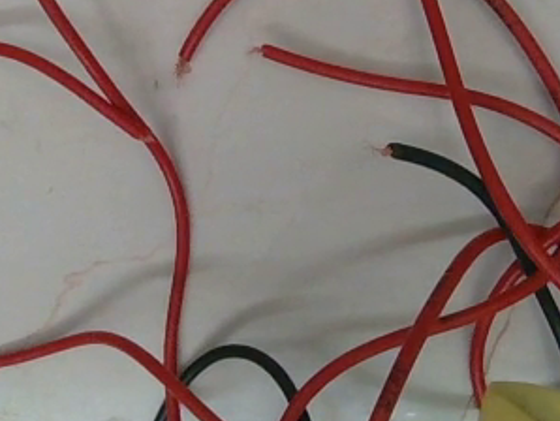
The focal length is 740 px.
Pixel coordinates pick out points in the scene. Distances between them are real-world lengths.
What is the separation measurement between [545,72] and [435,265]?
5.1cm

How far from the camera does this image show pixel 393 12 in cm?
16.9

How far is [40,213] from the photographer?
0.603 ft

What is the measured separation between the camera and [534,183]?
17.7 centimetres

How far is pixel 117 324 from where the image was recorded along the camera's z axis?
0.19 meters

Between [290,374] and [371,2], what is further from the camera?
[290,374]

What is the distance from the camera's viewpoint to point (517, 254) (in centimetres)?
16.8

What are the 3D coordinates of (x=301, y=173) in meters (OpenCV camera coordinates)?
(0.005, -0.009, 0.179)

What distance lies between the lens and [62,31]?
0.15 metres

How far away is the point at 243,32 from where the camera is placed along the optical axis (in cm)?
17.2

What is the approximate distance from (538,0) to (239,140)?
73 millimetres

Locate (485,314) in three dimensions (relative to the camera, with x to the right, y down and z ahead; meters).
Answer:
(0.043, 0.022, 0.164)

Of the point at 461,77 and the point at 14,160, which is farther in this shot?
the point at 14,160

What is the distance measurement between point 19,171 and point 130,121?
36mm

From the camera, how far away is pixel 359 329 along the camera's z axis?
0.613 ft

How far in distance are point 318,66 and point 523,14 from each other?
0.05 metres

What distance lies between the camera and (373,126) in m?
0.18

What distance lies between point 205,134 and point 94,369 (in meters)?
0.07

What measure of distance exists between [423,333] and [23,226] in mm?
103

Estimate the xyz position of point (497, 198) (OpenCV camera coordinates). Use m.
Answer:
(0.043, -0.003, 0.153)

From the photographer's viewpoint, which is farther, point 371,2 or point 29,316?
point 29,316
